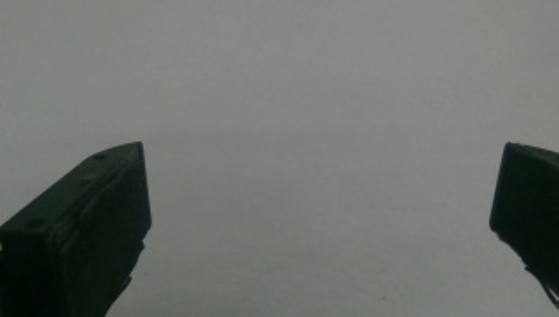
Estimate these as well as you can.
Prompt: Distance between the spot at <493, 135> and the spot at <42, 181> please
Use mm. Roughly is fine.
Response: 225 millimeters

Prompt: How far is the spot at <545, 120> from me, looking through this camera (mm)? Roughly is fine.
Response: 226 millimeters

Prompt: How far from the camera would you say the spot at <518, 101> is (mm)? Roughly is fine.
Response: 235 millimeters

Prompt: What's the z-distance of the spot at <536, 104> from the camera (mm)? Roughly is fine.
Response: 234 millimeters

Prompt: What is the distance between the camera and the spot at <493, 135> (mm)? Roughly is fine.
Response: 214 millimeters

